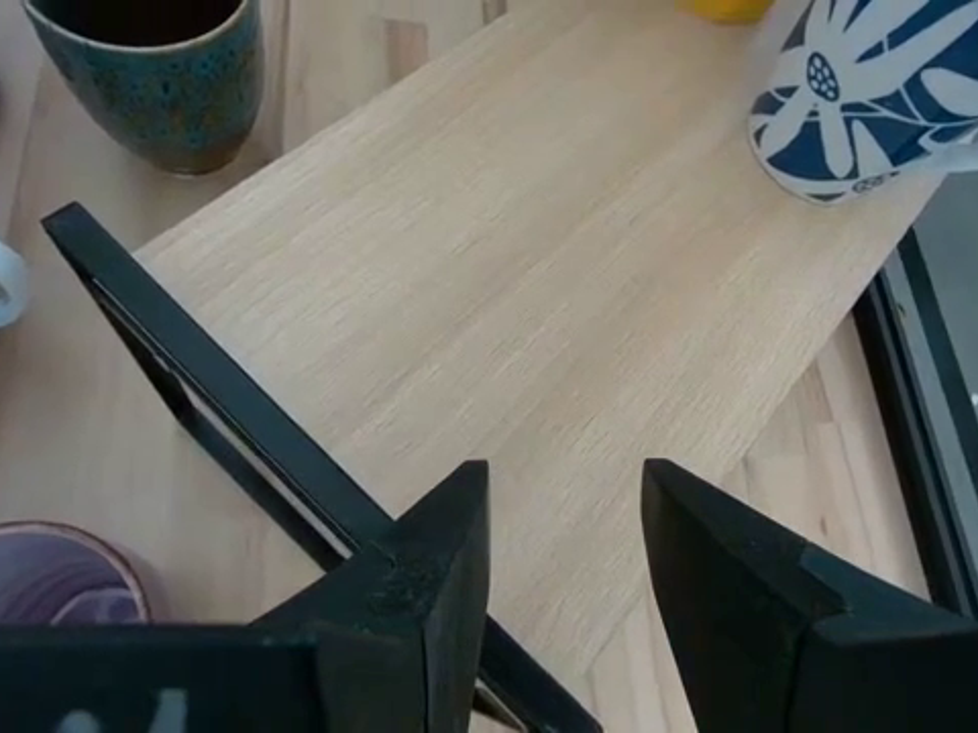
**Question:** In gripper-forward terms, how far away is the white mug located at [897, 70] from the tips? Use a full sentence.
**Answer:** In the gripper's forward direction, the gap from the tips to the white mug located at [897, 70] measures 15.2 cm.

**Question:** On which side, left or right, of the fingers is the lavender mug located at [33, 573]? Use a full sentence.
**Answer:** The lavender mug located at [33, 573] is positioned to the gripper's left.

**Question:** Along the gripper's axis, how far is the lavender mug located at [33, 573] ahead of the jaws? Use a full sentence.
**Answer:** The forward offset of the lavender mug located at [33, 573] from the gripper's fingertips along the gripper's axis is 11.2 cm.

**Question:** State the lateral offset of the white mug located at [897, 70] with respect to the gripper tips. Use a full sentence.
**Answer:** Laterally, the white mug located at [897, 70] lies away from the gripper tips by 12.2 cm right.

